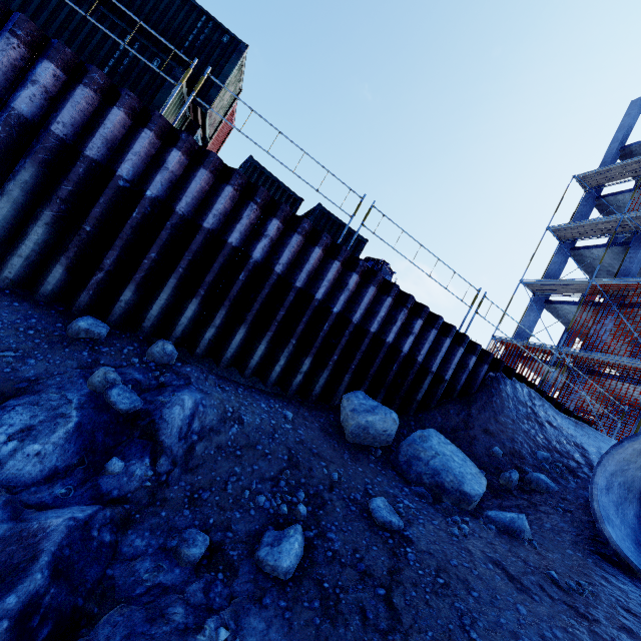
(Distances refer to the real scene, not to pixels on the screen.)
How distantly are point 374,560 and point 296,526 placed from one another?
0.90 metres

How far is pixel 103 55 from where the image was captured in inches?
315

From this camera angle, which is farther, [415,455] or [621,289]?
[621,289]

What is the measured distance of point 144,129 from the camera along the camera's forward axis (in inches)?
209

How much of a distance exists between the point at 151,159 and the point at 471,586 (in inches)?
292

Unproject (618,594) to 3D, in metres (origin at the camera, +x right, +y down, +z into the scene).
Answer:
(3.35, 3.08, 3.61)

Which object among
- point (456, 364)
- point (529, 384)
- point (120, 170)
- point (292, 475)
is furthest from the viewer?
point (529, 384)

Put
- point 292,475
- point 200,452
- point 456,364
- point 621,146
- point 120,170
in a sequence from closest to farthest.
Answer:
point 200,452, point 292,475, point 120,170, point 456,364, point 621,146

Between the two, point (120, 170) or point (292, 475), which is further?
point (120, 170)

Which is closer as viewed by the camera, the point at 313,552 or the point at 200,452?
the point at 313,552

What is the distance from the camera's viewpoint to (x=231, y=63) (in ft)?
33.3

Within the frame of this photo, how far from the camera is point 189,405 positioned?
170 inches

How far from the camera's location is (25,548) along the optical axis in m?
2.48

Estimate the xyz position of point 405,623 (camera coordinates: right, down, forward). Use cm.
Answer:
(74, 265, 281)

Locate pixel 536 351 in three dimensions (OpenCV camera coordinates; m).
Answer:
(11.55, 1.64, 17.16)

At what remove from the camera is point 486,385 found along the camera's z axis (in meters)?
8.30

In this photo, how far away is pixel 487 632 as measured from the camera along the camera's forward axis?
2.82m

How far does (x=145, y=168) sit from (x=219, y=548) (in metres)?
5.75

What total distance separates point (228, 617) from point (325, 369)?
4.57 metres

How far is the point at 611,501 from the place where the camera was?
188 inches

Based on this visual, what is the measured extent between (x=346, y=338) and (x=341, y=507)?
3503 millimetres

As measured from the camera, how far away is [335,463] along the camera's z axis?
5.01 meters

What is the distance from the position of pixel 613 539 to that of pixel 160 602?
216 inches
